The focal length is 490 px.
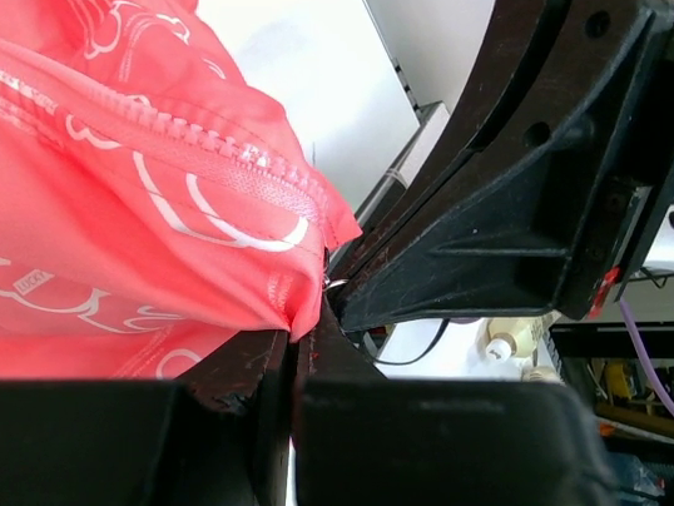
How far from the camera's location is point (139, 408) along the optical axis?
1.33 inches

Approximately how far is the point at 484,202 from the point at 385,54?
0.514 meters

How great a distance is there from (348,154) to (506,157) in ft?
1.267

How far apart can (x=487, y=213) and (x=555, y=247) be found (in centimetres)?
2.9

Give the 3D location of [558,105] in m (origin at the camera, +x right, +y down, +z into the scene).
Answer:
(0.063, -0.042, 0.142)

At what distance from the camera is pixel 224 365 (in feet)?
0.288

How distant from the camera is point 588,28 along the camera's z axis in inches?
5.58

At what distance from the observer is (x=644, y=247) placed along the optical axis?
0.167 meters

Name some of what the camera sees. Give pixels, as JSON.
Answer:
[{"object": "jacket", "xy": [108, 192]}]

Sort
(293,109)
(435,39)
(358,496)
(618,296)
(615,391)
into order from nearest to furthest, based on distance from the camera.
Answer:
(358,496) → (618,296) → (293,109) → (435,39) → (615,391)

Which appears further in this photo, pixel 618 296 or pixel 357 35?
pixel 357 35

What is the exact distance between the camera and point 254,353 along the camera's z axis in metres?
0.094

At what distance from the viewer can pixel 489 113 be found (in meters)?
0.158

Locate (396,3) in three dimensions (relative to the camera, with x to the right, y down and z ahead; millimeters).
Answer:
(80, -339, 662)

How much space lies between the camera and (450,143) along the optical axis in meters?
0.162

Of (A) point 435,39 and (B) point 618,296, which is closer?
(B) point 618,296

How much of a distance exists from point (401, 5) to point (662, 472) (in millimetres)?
3803

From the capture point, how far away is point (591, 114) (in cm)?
14.8
